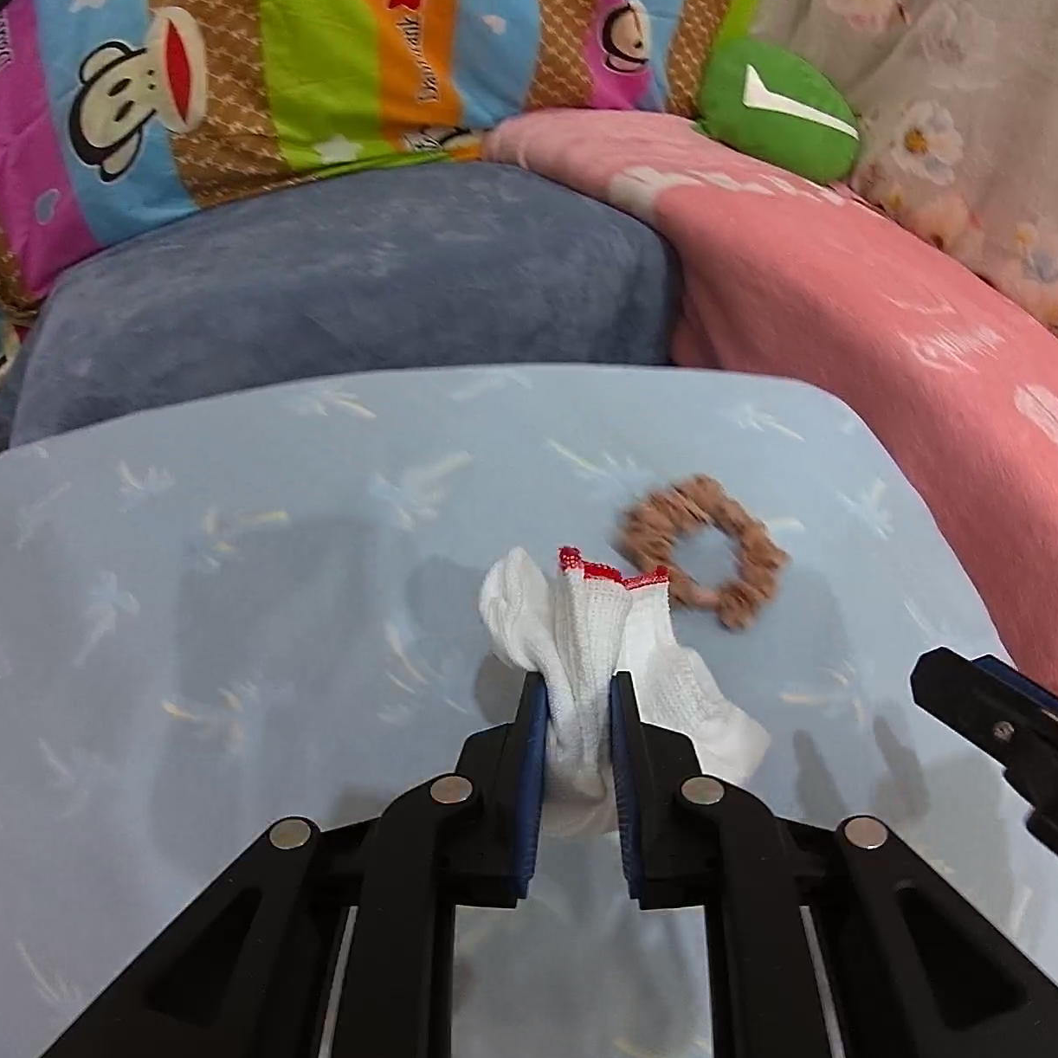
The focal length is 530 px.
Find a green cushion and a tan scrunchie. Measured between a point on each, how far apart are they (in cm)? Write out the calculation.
Green cushion: pixel (813, 129), depth: about 72.2 cm
Tan scrunchie: pixel (698, 500), depth: about 24.2 cm
Difference in the image plane: about 90.0 cm
Depth difference = 72.2 - 24.2 = 48.0 cm
Total distance = sqrt(difference in the image plane^2 + depth difference^2) = sqrt(90.0^2 + 48.0^2) = 102.0 cm
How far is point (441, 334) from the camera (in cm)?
44.2
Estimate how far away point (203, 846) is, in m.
0.13
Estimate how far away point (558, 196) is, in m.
0.56
